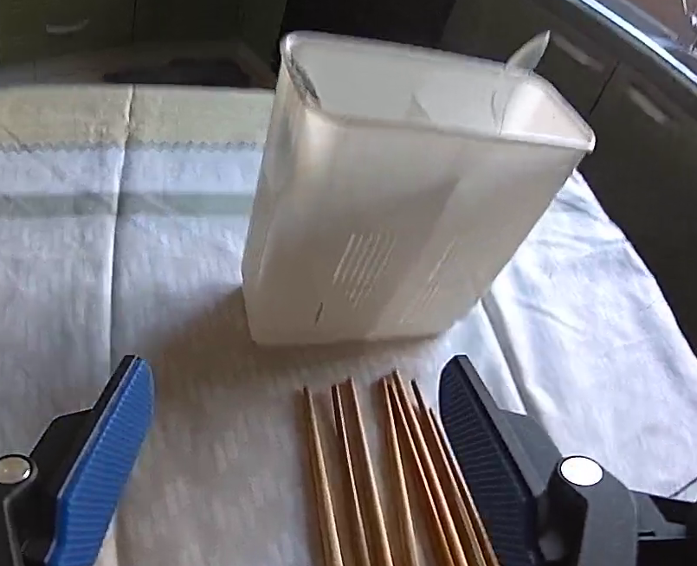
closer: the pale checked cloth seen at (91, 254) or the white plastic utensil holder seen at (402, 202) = white plastic utensil holder
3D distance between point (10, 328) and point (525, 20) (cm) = 102.8
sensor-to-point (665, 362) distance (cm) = 38.8
